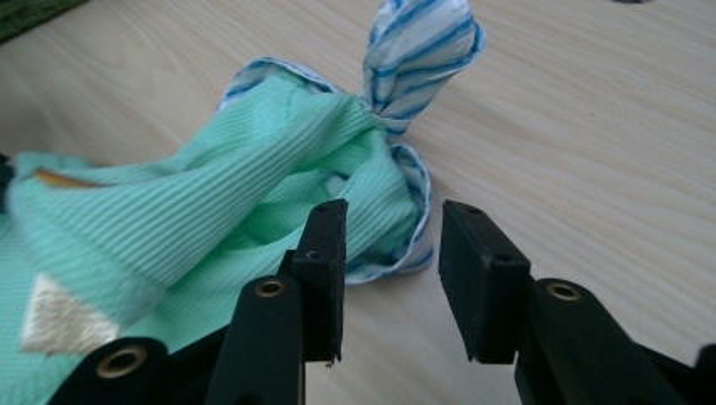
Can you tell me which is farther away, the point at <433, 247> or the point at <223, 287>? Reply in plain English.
Probably the point at <433, 247>.

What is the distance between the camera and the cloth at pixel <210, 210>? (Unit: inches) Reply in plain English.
Close to 5.3 inches.

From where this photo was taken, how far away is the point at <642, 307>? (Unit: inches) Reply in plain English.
It's roughly 5.8 inches from the lens.

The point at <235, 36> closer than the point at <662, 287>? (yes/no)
no

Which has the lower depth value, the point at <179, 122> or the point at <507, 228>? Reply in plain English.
It looks like the point at <507, 228> is nearer.

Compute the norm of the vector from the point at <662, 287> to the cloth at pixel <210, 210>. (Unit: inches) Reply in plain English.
7.2 inches

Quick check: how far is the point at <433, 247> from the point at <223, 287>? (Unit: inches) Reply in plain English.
3.5 inches

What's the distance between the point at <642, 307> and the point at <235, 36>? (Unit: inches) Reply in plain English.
They're about 10.7 inches apart.

